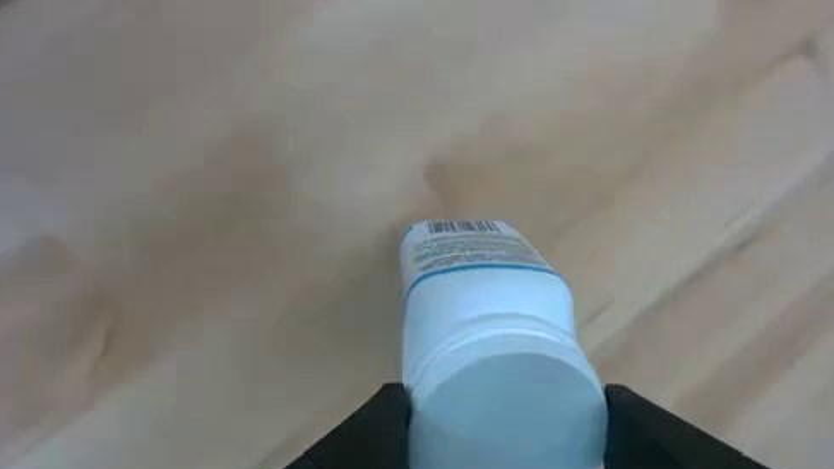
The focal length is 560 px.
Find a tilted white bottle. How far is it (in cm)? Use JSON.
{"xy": [494, 375], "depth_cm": 9.1}
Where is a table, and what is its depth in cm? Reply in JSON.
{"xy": [161, 257], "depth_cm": 14.8}
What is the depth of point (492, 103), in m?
0.169
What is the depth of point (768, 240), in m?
0.216
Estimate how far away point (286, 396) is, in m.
0.166
